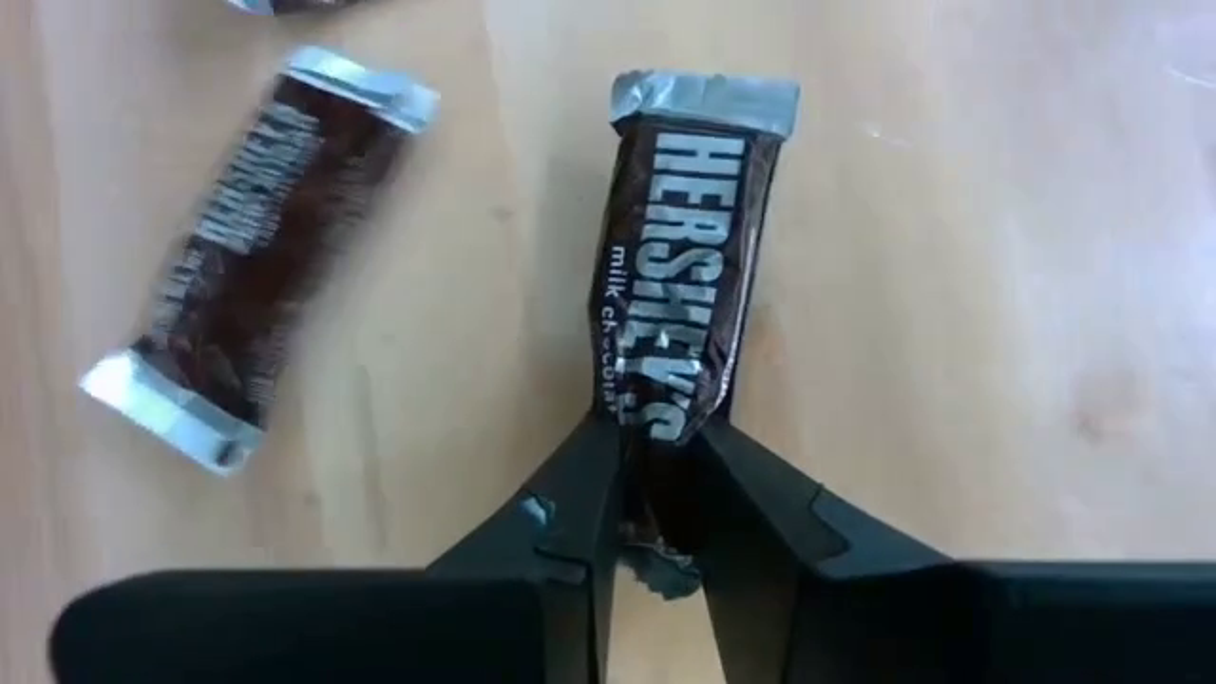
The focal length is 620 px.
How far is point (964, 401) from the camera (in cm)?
10.6
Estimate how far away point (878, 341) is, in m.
0.11
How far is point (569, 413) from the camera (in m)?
0.10
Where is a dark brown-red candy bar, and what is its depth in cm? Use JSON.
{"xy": [187, 380], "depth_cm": 9.8}
